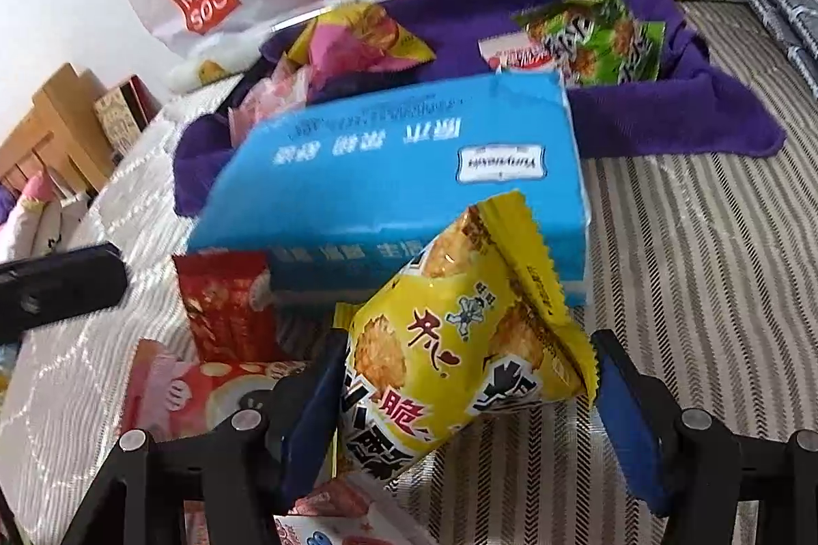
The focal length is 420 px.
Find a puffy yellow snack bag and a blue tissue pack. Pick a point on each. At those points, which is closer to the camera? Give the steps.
Puffy yellow snack bag: at (471, 331), depth: about 8.5 cm
Blue tissue pack: at (346, 186), depth: about 13.8 cm
Compare the depths: 8.5 < 13.8
Answer: puffy yellow snack bag
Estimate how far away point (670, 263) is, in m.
0.16
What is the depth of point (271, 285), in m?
0.15
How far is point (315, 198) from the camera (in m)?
0.14
